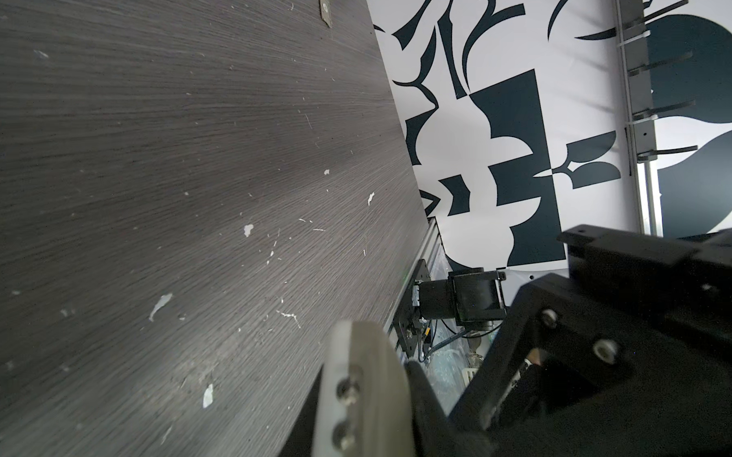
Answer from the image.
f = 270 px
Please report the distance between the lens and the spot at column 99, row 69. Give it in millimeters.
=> 149 mm
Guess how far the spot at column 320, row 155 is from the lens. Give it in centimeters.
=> 32.5 cm
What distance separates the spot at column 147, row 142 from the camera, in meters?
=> 0.164 m
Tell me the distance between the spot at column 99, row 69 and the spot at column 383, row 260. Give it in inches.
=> 13.9 in
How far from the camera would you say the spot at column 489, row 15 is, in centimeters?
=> 56.4 cm
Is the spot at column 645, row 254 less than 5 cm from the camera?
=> No
